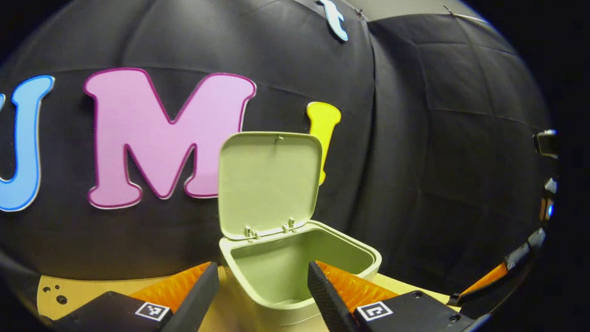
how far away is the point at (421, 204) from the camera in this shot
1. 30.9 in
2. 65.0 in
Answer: 1.
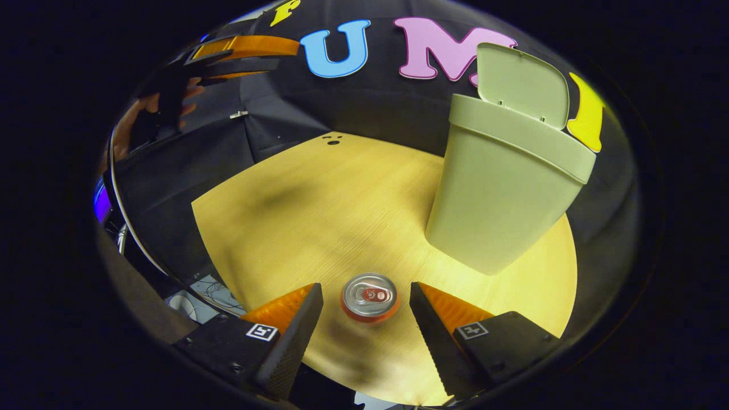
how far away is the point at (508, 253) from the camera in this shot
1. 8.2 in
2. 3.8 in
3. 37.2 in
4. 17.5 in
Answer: 1.
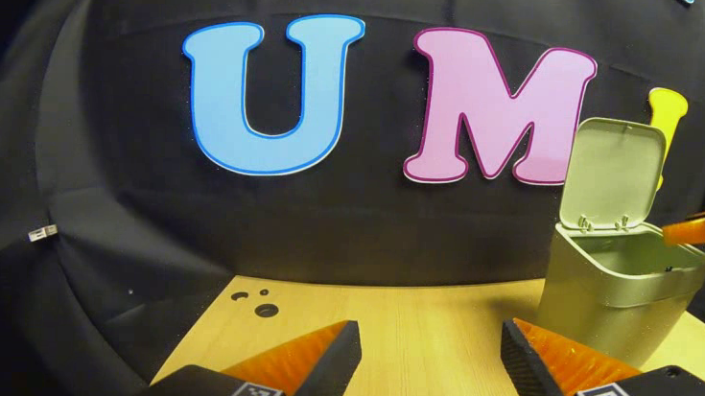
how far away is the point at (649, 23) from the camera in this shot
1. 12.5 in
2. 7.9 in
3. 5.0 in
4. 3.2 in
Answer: 1.
